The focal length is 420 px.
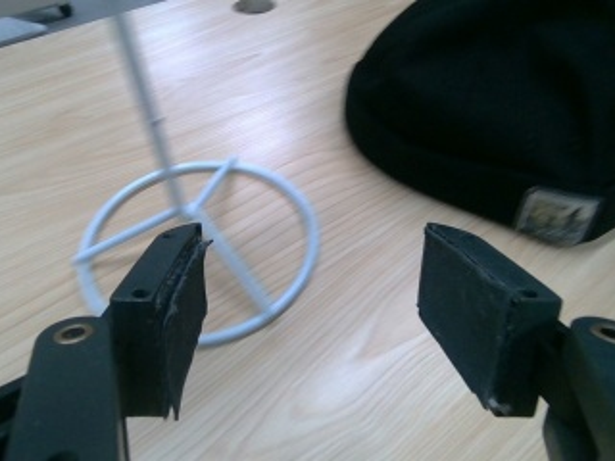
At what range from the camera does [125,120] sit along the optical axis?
0.323 meters

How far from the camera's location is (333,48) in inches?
15.99

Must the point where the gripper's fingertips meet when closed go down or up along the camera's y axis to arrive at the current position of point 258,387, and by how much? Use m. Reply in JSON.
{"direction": "down", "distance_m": 0.064}

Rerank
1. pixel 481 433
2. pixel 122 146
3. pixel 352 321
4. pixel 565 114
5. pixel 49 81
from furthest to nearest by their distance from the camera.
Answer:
pixel 49 81
pixel 122 146
pixel 565 114
pixel 352 321
pixel 481 433

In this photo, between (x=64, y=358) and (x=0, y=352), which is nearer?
(x=64, y=358)

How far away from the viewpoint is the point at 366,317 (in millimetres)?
214

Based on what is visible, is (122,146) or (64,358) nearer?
(64,358)

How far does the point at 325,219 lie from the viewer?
25.8cm

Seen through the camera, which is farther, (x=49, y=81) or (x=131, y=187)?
(x=49, y=81)

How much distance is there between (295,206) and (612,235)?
0.606ft

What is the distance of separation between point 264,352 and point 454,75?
0.613 ft

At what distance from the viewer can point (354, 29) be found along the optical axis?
43.6cm

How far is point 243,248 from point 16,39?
1.749 meters

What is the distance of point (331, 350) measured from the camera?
202 mm

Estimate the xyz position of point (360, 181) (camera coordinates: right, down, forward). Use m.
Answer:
(0.034, -0.032, 0.281)

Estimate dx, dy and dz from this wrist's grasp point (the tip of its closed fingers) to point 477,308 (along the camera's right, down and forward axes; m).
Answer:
(0.033, 0.007, -0.031)

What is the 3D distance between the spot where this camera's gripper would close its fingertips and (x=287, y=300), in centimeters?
10.5

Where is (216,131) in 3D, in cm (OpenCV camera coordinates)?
(-7.0, -7.6, 31.4)

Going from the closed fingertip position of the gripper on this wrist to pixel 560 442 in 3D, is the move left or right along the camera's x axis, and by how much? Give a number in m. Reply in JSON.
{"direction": "right", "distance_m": 0.039}

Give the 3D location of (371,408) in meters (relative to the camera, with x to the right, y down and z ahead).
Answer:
(0.028, 0.078, 0.185)

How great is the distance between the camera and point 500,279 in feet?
0.256

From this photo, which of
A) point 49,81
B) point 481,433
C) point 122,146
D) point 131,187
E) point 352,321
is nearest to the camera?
point 481,433

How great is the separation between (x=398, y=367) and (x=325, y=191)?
0.400 feet

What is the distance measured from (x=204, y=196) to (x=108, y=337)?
19.0cm

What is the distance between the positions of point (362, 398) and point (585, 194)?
0.520 ft

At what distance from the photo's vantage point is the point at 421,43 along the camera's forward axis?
25.3cm

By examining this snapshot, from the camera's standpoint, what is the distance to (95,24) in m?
0.444
